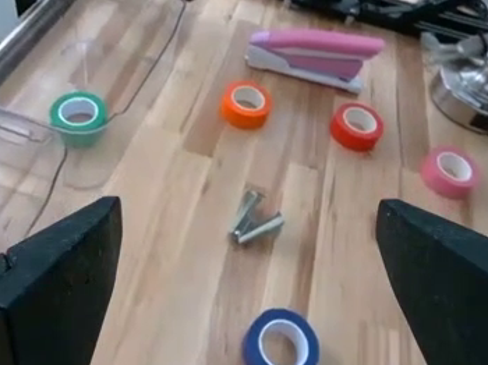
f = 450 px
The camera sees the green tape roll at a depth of 524 mm.
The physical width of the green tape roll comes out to 60 mm.
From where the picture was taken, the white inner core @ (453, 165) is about 549 mm away.
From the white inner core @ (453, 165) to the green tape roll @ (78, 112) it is 456 mm.
